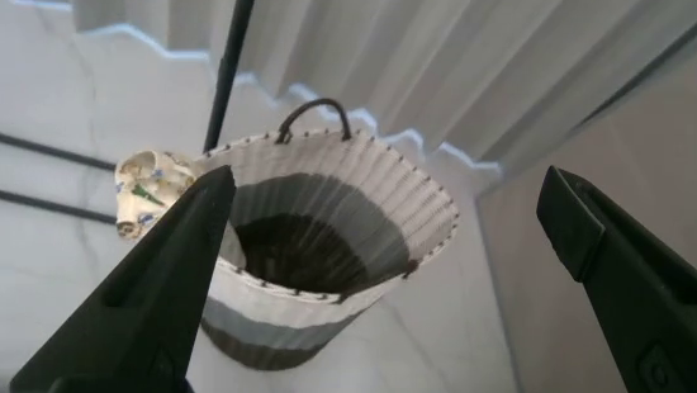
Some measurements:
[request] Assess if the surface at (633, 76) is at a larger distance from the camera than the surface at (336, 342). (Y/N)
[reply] Y
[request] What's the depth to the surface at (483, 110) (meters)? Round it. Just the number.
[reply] 1.5
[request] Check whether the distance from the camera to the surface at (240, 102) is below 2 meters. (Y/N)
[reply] Y
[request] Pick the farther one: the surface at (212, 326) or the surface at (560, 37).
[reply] surface at (560, 37)
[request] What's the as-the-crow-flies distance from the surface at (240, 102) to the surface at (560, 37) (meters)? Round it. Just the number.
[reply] 1.0
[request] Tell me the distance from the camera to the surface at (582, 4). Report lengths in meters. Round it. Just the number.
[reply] 1.1
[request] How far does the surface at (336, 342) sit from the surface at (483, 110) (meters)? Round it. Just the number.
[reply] 1.0
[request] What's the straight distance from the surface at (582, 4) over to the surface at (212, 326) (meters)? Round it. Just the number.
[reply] 1.3
